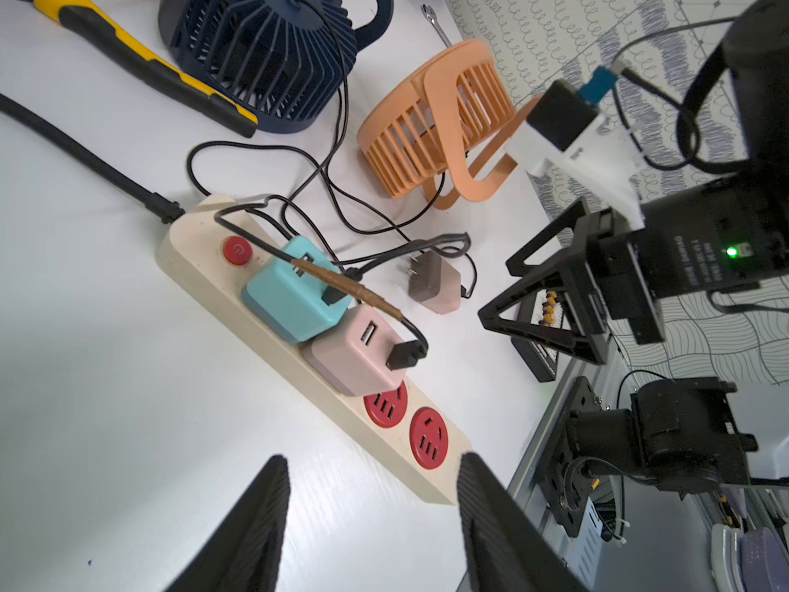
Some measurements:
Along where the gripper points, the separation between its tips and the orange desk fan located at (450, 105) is 21.9 centimetres.
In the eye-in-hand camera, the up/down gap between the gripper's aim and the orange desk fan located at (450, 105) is 8.1 centimetres up.
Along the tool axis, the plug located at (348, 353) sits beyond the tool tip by 7.2 centimetres.
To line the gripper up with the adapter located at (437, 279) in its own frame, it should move 5.6 centimetres right and 5.2 centimetres down.
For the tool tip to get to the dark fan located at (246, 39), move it 8.1 centimetres left, 11.7 centimetres up and 19.6 centimetres forward.
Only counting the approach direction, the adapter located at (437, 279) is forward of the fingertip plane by 21.3 centimetres.
